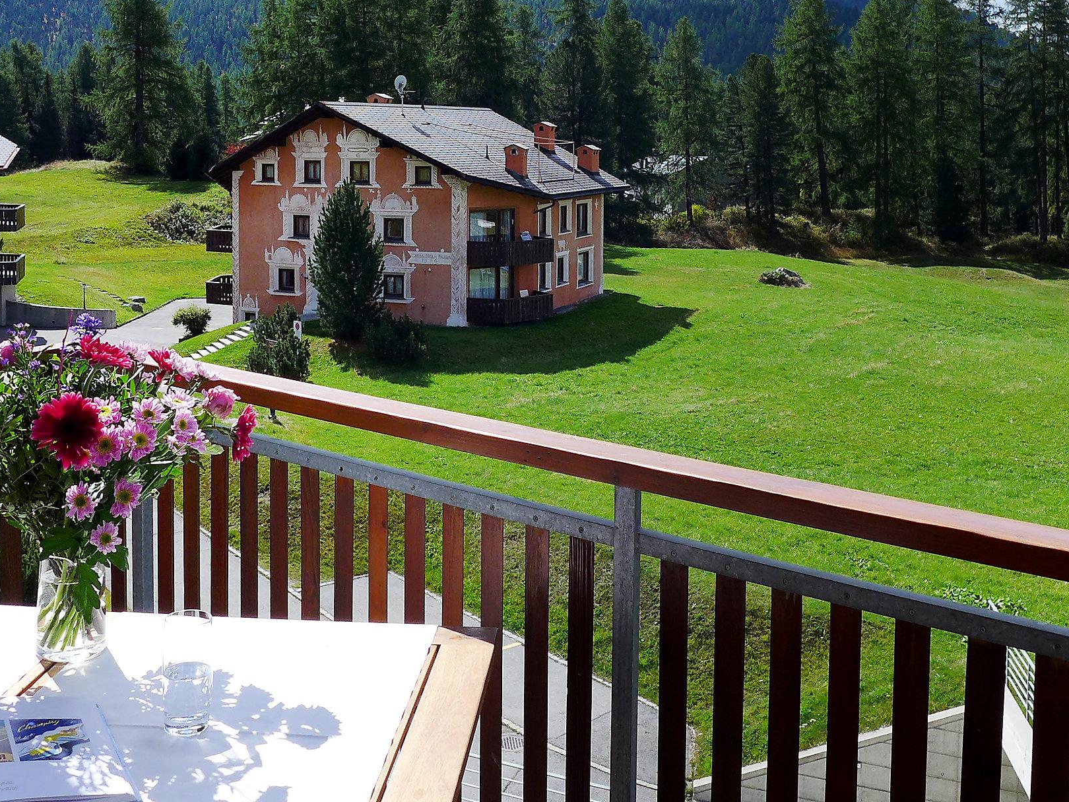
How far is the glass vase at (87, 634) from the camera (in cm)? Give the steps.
Endpoints: (70, 562), (68, 665)
True size ≈ 16.7 cm
Size in pixels = √((70 - 68)² + (665 - 562)²) = 103 px
Focal length ≈ 1110 px
Depth = focal length · true size / size in pixels = 1110 · 16.7 / 103 = 180.0 cm
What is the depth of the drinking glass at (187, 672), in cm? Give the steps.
Endpoints: (188, 609), (185, 735)
True size ≈ 18.4 cm
Size in pixels = √((188 - 185)² + (735 - 609)²) = 126 px
Depth = focal length · true size / size in pixels = 1110 · 18.4 / 126 = 162.1 cm
